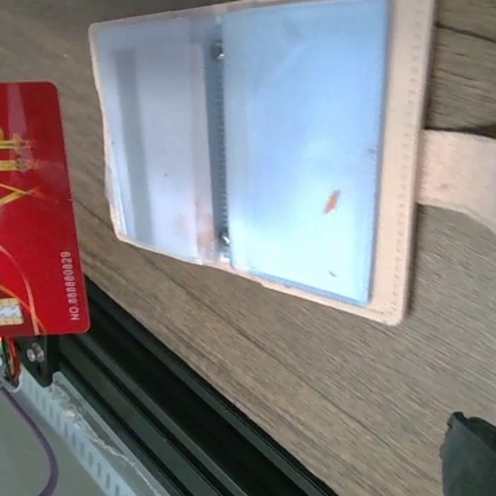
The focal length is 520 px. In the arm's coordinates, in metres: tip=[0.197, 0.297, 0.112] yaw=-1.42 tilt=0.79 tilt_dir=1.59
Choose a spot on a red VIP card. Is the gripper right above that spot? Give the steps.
Red VIP card: pixel (3, 277)
Going straight down, the gripper lands at: (442, 292)
Gap right in the picture ≈ -0.099 m
Gap up in the picture ≈ 0.004 m
Picture right, in the arm's axes = (cos(yaw), sin(yaw)) = (cos(-1.42), sin(-1.42)) = (0.150, -0.989)
Picture up, in the arm's axes = (-sin(yaw), cos(yaw)) = (0.989, 0.150)
Move = gap right × picture right + gap up × picture up = -0.099 × (0.150, -0.989) + 0.004 × (0.989, 0.150) = (-0.011, 0.099) m
Target = tip + move = (0.197, 0.297) + (-0.011, 0.099) = (0.186, 0.396) m
Length of the move = √((-0.011)² + 0.099²) = 0.100 m
Lined up (within 0.02 m)? 0.100 ≥ 0.02, so no
